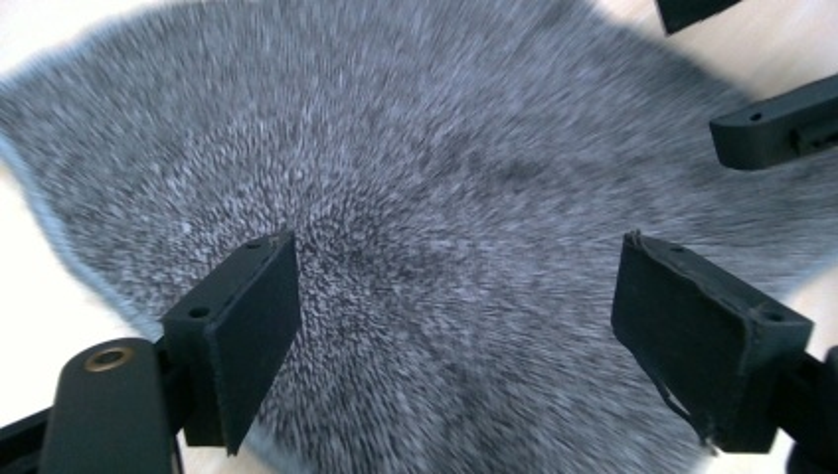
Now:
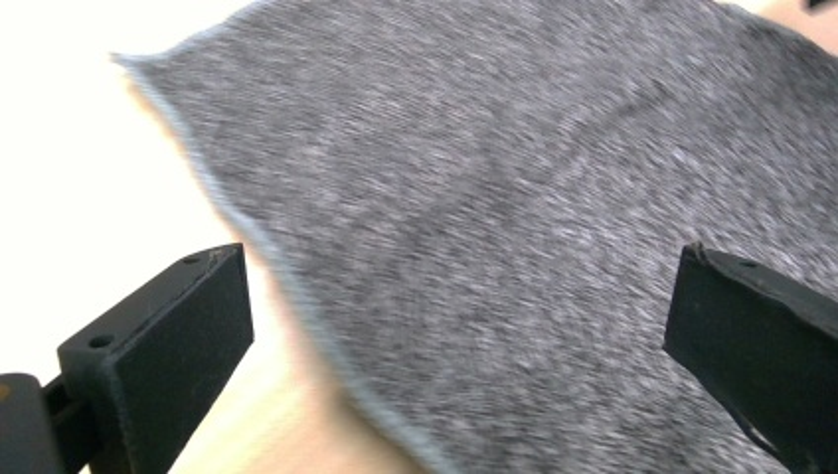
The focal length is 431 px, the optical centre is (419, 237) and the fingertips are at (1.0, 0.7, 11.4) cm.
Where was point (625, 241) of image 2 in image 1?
[499, 253]
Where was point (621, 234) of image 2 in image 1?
[496, 246]
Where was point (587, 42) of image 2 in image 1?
[476, 52]
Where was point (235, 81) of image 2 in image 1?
[91, 107]
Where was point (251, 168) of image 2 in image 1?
[103, 208]
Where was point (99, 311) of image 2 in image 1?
out of view
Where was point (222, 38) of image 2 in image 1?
[79, 59]
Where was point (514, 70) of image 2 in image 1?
[398, 84]
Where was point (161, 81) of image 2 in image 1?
[3, 112]
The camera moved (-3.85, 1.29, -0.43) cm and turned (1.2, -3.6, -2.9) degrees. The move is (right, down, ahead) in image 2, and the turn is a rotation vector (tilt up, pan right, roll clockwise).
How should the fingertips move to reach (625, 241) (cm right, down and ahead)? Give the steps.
Match in image 1: (499, 253)
Lens distortion: small
Corrected for the turn = (499, 253) rotated by (-1.2, 3.6, 2.9) degrees = (526, 267)
Disparity in x = 526 − 625 = -99 px
Pixels from centre = 526 − 419 = 107 px
Depth = (focal length × move right − pixels from centre × move ahead) / disparity = (431 × (-3.85) − 107 × (-0.43)) / (-99) = (-1659.35 − (-46.01)) / (-99) = -1613.34 / (-99) = 16.3 cm
Right of the camera = (x − centre x) × depth / focal length = (625 − 419) × 16.3 / 431 = 7.8 cm
Down from the camera = (y − centre y) × depth / focal length = (241 − 237) × 16.3 / 431 = 0.2 cm
Offset = (right, down, depth) − fingertips = (7.8, 0.2, 16.3) − (1.0, 0.7, 11.4) = (6.8, -0.5, 4.9) cm
Is that point where the fingertips would close? no
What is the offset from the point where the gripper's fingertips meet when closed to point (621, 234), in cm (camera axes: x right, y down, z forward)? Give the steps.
Match in image 1: (496, 246)
Lens distortion: small
Corrected for the turn = (496, 246) rotated by (-1.2, 3.6, 2.9) degrees = (524, 260)
Disparity in x = 524 − 621 = -97 px
Pixels from centre = 524 − 419 = 105 px
Depth = (focal length × move right − pixels from centre × move ahead) / disparity = (431 × (-3.85) − 105 × (-0.43)) / (-97) = (-1659.35 − (-45.15)) / (-97) = -1614.2 / (-97) = 16.6 cm
Right of the camera = (x − centre x) × depth / focal length = (621 − 419) × 16.6 / 431 = 7.8 cm
Down from the camera = (y − centre y) × depth / focal length = (234 − 237) × 16.6 / 431 = -0.1 cm
Offset = (right, down, depth) − fingertips = (7.8, -0.1, 16.6) − (1.0, 0.7, 11.4) = (6.8, -0.8, 5.2) cm
Is that point where the fingertips would close? no
